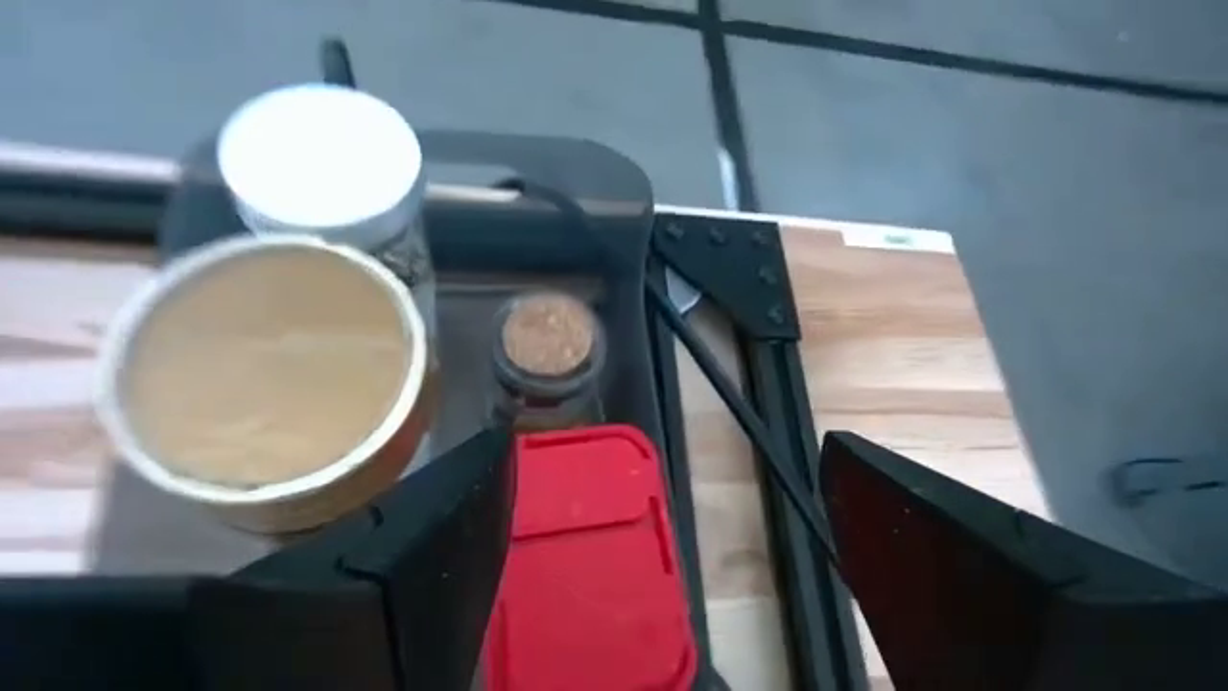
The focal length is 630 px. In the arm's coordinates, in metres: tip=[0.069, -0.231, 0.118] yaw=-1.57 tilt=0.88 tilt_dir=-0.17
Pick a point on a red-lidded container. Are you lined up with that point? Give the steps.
Red-lidded container: pixel (584, 538)
Going straight down, the gripper lands at: (615, 523)
Offset right in the picture ~ -0.007 m
Offset up in the picture ~ -0.003 m
Picture right, in the arm's axes = (cos(yaw), sin(yaw)) = (cos(-1.57), sin(-1.57)) = (0.001, -1.000)
Picture up, in the arm's axes = (-sin(yaw), cos(yaw)) = (1.000, 0.001)
Move = offset right * picture right + offset up * picture up = -0.007 * (0.001, -1.000) + (-0.003) * (1.000, 0.001) = (-0.003, 0.007) m
Goal = tip + move = (0.069, -0.231) + (-0.003, 0.007) = (0.066, -0.224) m
Length of the move = sqrt((-0.003)**2 + 0.007**2) = 0.008 m
Lined up (within 0.02 m)? 0.008 < 0.02, so yes
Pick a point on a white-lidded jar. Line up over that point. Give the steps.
White-lidded jar: pixel (323, 158)
Going straight down, the gripper lands at: (615, 523)
Offset right in the picture ~ -0.079 m
Offset up in the picture ~ 0.077 m
Picture right, in the arm's axes = (cos(yaw), sin(yaw)) = (cos(-1.57), sin(-1.57)) = (0.001, -1.000)
Picture up, in the arm's axes = (-sin(yaw), cos(yaw)) = (1.000, 0.001)
Move = offset right * picture right + offset up * picture up = -0.079 * (0.001, -1.000) + 0.077 * (1.000, 0.001) = (0.077, 0.079) m
Goal = tip + move = (0.069, -0.231) + (0.077, 0.079) = (0.146, -0.152) m
Length of the move = sqrt(0.077**2 + 0.079**2) = 0.110 m
Already lined up (within 0.02 m)? 0.110 >= 0.02, so no
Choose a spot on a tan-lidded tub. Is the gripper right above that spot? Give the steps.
Tan-lidded tub: pixel (263, 375)
Going straight down, the gripper lands at: (615, 523)
Offset right in the picture ~ -0.078 m
Offset up in the picture ~ 0.019 m
Picture right, in the arm's axes = (cos(yaw), sin(yaw)) = (cos(-1.57), sin(-1.57)) = (0.001, -1.000)
Picture up, in the arm's axes = (-sin(yaw), cos(yaw)) = (1.000, 0.001)
Move = offset right * picture right + offset up * picture up = -0.078 * (0.001, -1.000) + 0.019 * (1.000, 0.001) = (0.019, 0.078) m
Goal = tip + move = (0.069, -0.231) + (0.019, 0.078) = (0.088, -0.153) m
Length of the move = sqrt(0.019**2 + 0.078**2) = 0.080 m
Lined up (within 0.02 m)? 0.080 >= 0.02, so no
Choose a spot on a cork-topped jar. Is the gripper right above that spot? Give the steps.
Cork-topped jar: pixel (551, 340)
Going straight down, the gripper lands at: (615, 523)
Offset right in the picture ~ -0.016 m
Offset up in the picture ~ 0.063 m
Picture right, in the arm's axes = (cos(yaw), sin(yaw)) = (cos(-1.57), sin(-1.57)) = (0.001, -1.000)
Picture up, in the arm's axes = (-sin(yaw), cos(yaw)) = (1.000, 0.001)
Move = offset right * picture right + offset up * picture up = -0.016 * (0.001, -1.000) + 0.063 * (1.000, 0.001) = (0.063, 0.016) m
Goal = tip + move = (0.069, -0.231) + (0.063, 0.016) = (0.132, -0.215) m
Length of the move = sqrt(0.063**2 + 0.016**2) = 0.065 m
Lined up (within 0.02 m)? 0.065 >= 0.02, so no
